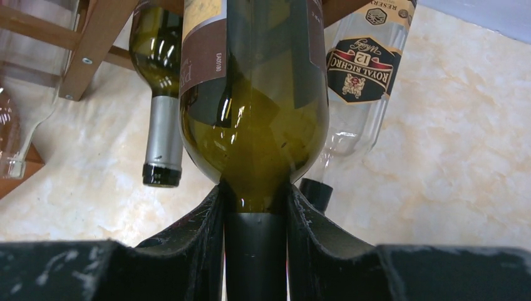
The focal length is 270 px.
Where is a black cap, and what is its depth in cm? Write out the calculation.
Location: (161, 177)
Edges: (142, 173), (179, 181)
Size in pixels = √((179 − 142)² + (181 − 173)²) = 38 px
Actual size ≈ 2.7 cm
Depth = focal length × actual size / size in pixels = 270 × 2.7 / 38 = 19.2 cm
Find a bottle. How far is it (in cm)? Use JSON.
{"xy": [255, 103], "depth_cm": 10.4}
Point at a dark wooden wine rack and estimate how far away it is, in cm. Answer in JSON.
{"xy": [104, 15], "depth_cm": 17.7}
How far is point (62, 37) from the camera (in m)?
0.22
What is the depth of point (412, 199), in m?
0.27
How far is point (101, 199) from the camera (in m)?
0.29
